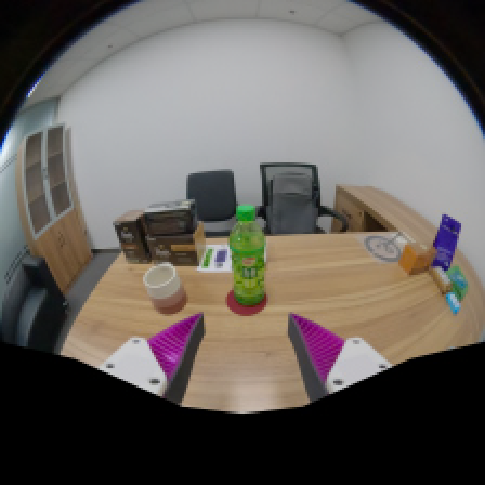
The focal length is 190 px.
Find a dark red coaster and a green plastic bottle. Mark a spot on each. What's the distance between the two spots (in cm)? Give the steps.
Dark red coaster: pixel (247, 306), depth ≈ 37.7 cm
Green plastic bottle: pixel (250, 254), depth ≈ 31.4 cm
Gap across the image ≈ 11.3 cm
Depth gap = 37.7 − 31.4 = 6.3 cm
Distance = √(gap across the image² + depth gap²) = √(11.3² + 6.3²) = 12.9 cm
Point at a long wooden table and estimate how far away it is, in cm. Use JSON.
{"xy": [325, 304], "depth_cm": 36.4}
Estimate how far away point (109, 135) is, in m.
1.306
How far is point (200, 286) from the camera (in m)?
0.439
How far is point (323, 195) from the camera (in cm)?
161.9
